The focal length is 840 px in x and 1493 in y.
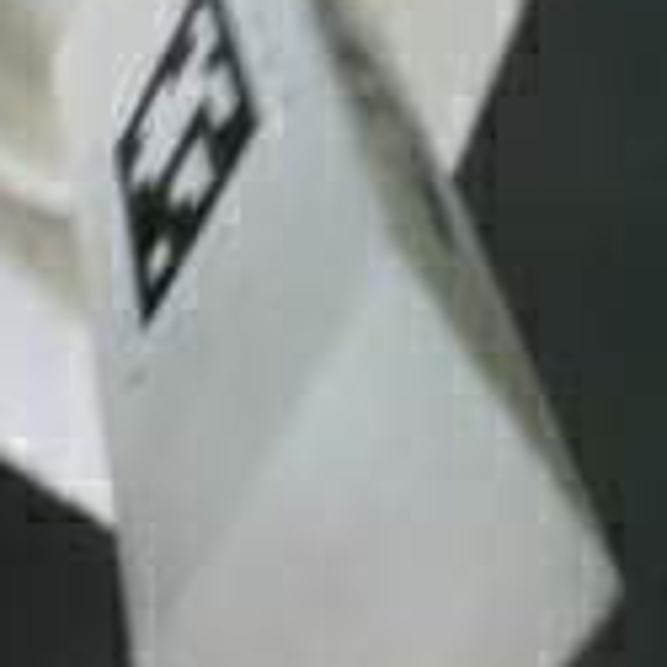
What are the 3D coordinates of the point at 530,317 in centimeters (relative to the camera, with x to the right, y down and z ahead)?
(4.5, -0.2, 19.5)

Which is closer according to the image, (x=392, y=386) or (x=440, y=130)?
(x=392, y=386)

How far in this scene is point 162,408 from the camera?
0.09 meters

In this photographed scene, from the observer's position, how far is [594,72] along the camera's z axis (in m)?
0.18

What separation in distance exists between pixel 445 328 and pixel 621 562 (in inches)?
6.40

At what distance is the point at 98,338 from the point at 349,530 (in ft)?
0.12

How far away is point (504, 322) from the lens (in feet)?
0.34

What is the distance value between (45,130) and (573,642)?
0.10 metres

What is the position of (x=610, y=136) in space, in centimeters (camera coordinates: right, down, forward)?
(6.0, -2.4, 18.6)

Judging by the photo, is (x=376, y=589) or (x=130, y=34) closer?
(x=376, y=589)

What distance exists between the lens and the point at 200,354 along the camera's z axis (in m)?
0.09

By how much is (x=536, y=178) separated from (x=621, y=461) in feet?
0.17

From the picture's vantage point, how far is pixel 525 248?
0.19 m

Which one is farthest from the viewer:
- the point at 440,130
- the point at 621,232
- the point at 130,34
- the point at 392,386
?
the point at 621,232

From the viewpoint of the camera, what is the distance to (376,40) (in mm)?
126

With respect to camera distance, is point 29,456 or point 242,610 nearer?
point 242,610

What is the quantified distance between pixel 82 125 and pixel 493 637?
0.07 m

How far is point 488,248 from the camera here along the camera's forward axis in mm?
188

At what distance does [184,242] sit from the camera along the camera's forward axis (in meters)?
0.10

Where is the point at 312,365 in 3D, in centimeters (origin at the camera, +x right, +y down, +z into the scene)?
(-0.2, 0.2, 7.7)

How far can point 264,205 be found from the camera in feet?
0.28

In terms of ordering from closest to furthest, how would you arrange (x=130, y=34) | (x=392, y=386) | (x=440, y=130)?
1. (x=392, y=386)
2. (x=130, y=34)
3. (x=440, y=130)
